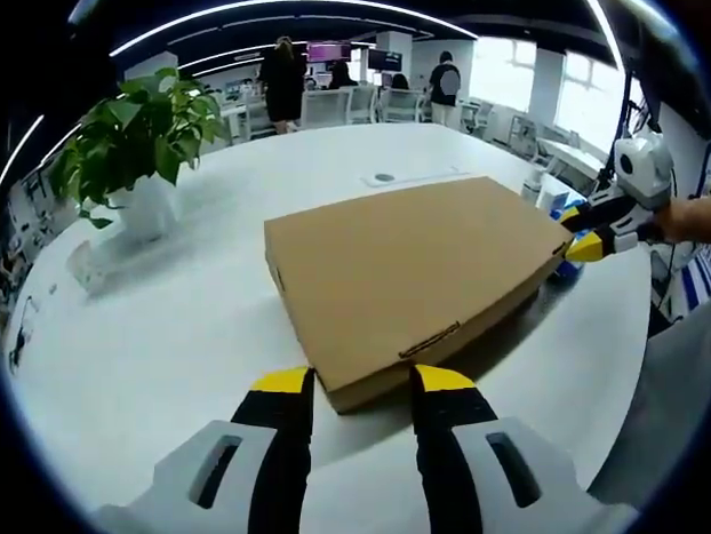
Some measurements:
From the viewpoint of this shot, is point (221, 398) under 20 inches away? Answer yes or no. yes
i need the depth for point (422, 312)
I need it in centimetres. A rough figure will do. ~13 centimetres
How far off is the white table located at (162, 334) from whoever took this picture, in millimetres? ~207 millimetres
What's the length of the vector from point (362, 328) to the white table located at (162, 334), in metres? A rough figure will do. ~0.25 metres
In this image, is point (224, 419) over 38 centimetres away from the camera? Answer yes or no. no
